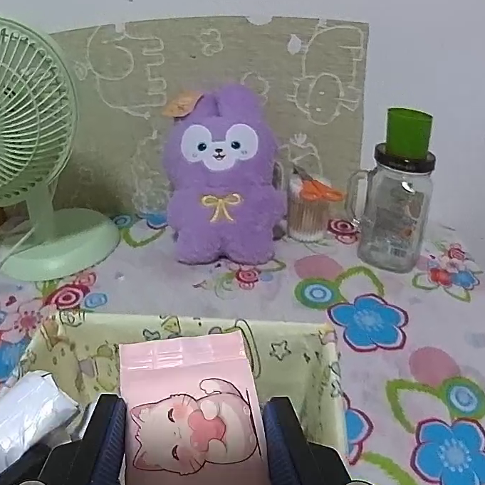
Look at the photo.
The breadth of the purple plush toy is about 123 mm.
